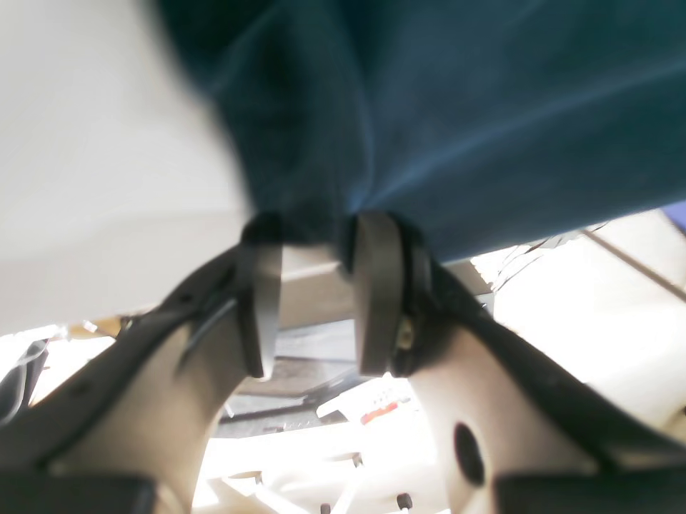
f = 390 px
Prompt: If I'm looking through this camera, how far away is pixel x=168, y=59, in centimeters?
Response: about 9.5 centimeters

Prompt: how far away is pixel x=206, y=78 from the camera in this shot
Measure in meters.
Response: about 0.095 meters

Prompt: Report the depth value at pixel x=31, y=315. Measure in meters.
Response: about 0.142 meters

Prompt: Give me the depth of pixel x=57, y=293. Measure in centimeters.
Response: about 13.7 centimeters

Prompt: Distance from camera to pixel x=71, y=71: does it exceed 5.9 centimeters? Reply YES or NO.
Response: YES

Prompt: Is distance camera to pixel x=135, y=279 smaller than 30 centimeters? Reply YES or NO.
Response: YES

